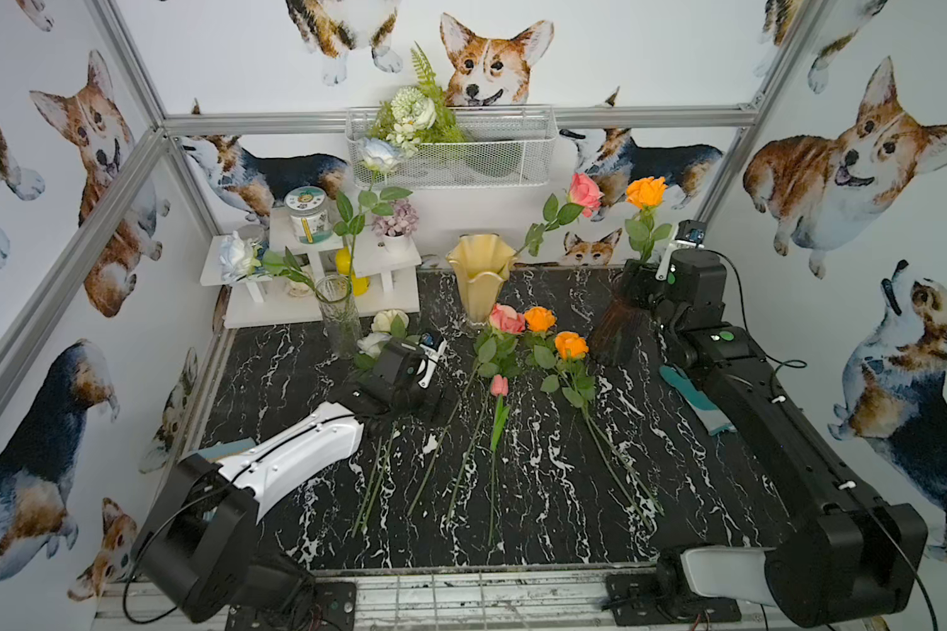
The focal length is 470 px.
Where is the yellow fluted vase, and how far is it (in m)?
(481, 264), 1.032 m
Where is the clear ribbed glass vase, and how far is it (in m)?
(340, 314), 0.969 m
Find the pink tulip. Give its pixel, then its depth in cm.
(500, 385), 98.8 cm
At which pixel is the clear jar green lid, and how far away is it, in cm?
(311, 221), 93.1 cm
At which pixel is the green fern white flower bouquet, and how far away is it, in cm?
(418, 114), 79.0 cm
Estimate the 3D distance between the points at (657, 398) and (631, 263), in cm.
40.8
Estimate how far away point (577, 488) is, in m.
0.87
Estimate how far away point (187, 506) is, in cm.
47.5
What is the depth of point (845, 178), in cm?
78.2
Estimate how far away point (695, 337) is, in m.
0.57
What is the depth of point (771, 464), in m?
0.48
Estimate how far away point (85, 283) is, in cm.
73.1
